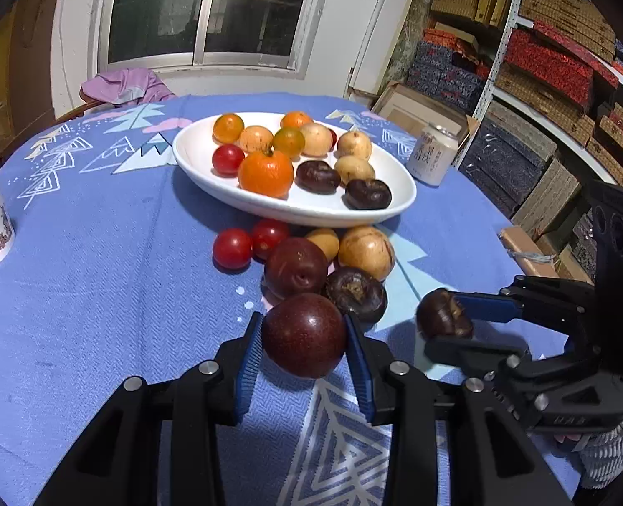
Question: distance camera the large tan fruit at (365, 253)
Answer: 17 cm

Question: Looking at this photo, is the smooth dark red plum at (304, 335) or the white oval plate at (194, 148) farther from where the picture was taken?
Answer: The white oval plate

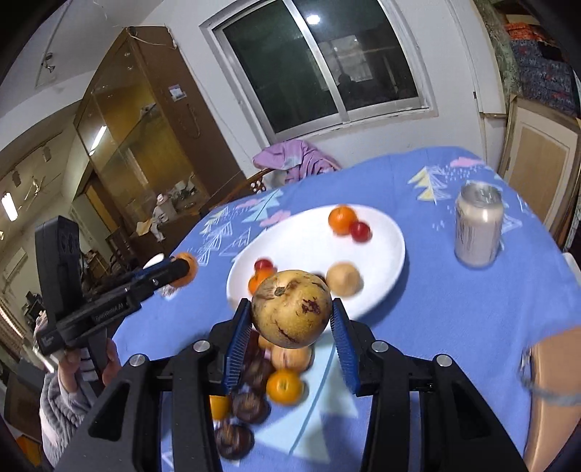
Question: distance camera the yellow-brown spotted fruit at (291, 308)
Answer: 10 cm

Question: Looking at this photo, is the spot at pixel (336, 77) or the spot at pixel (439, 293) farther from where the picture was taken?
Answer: The spot at pixel (336, 77)

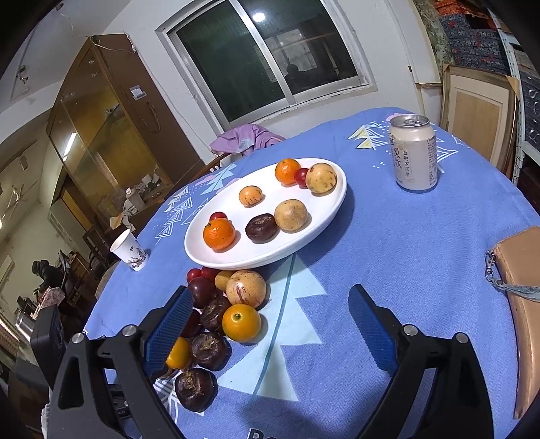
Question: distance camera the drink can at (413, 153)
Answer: 19 cm

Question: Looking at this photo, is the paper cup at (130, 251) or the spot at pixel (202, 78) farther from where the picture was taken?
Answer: The spot at pixel (202, 78)

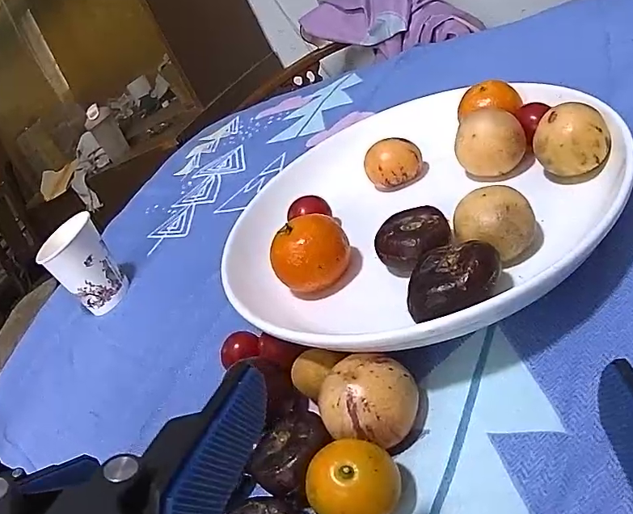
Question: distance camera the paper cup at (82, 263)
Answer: 44 cm

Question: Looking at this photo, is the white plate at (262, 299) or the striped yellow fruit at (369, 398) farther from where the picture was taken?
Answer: The white plate

